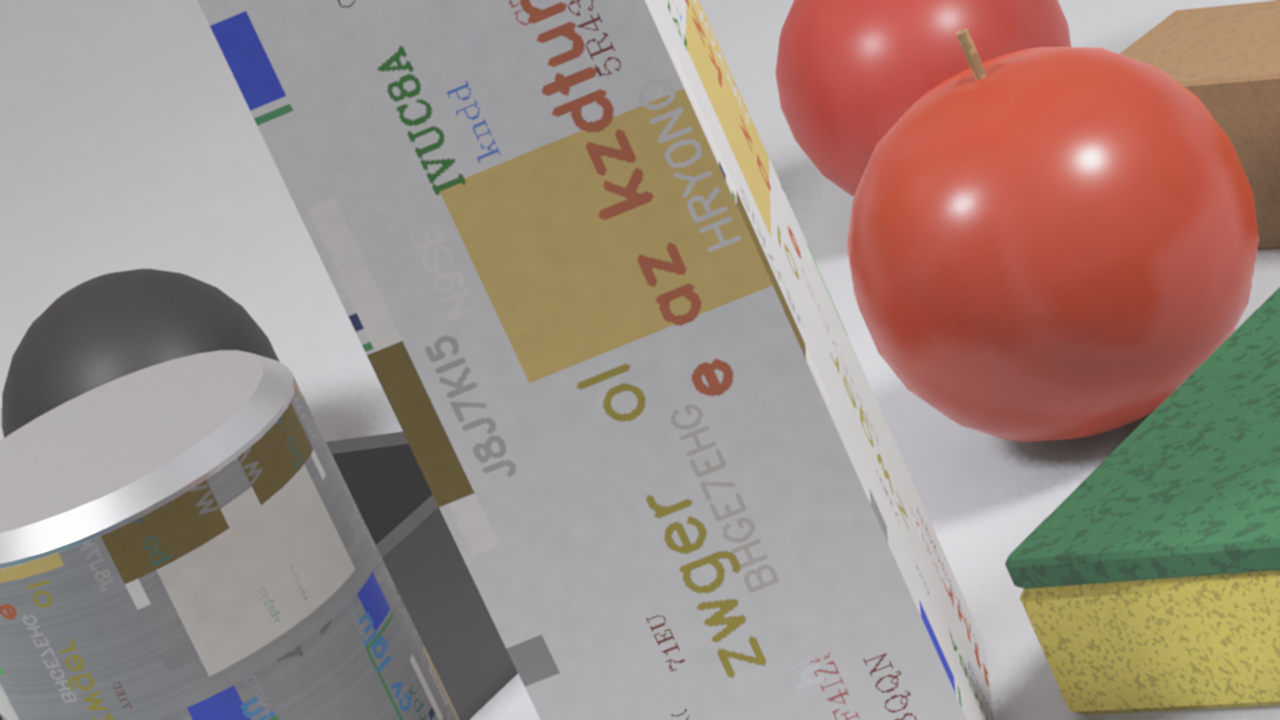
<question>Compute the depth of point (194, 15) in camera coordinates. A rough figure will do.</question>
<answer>It's about 68 inches away.</answer>
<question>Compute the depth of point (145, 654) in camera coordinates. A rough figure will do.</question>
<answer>It's about 36 inches away.</answer>
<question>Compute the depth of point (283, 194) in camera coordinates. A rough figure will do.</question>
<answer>It's about 58 inches away.</answer>
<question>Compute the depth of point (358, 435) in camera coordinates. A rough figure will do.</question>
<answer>It's about 49 inches away.</answer>
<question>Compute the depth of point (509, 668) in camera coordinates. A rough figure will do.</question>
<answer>It's about 42 inches away.</answer>
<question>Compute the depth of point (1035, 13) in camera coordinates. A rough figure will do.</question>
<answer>It's about 47 inches away.</answer>
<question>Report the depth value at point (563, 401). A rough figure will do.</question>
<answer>35 inches from the camera.</answer>
